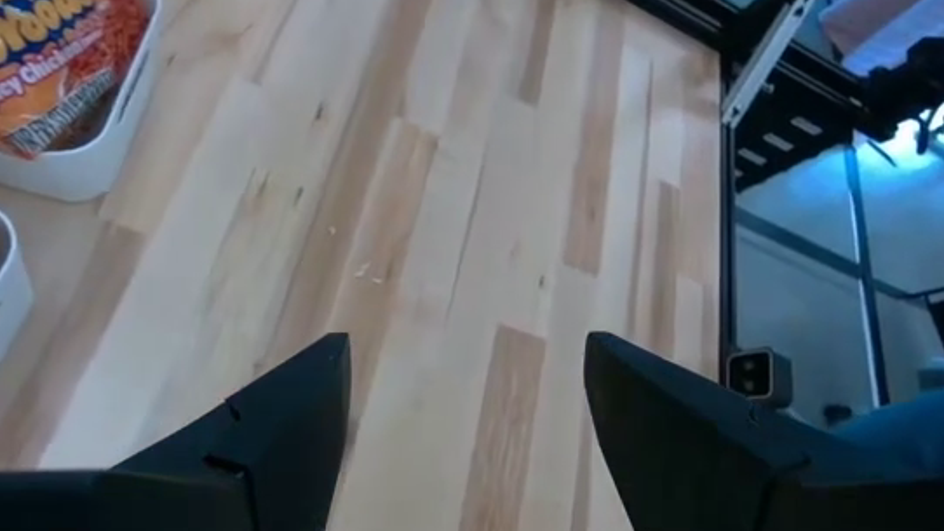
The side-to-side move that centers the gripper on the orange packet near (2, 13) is 21.1 centimeters left.
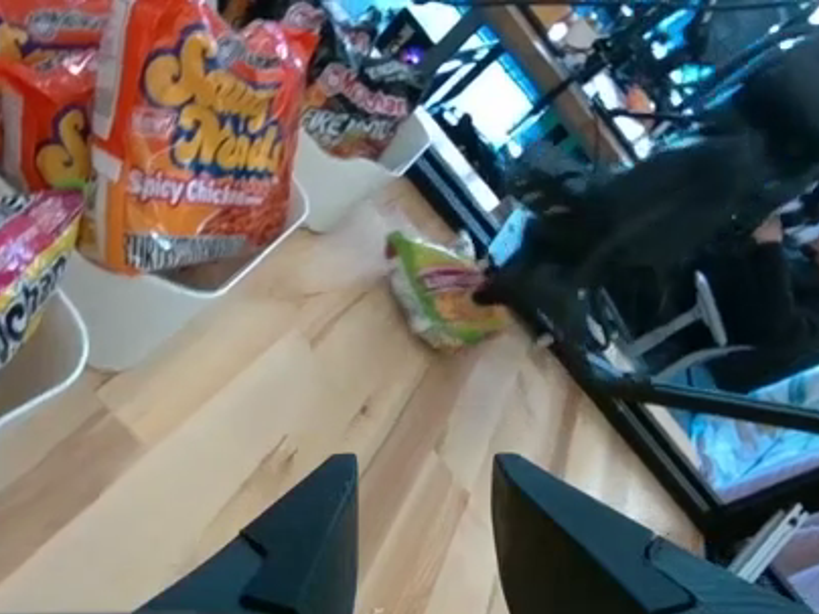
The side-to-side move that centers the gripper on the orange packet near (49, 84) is 13.1 centimeters left.
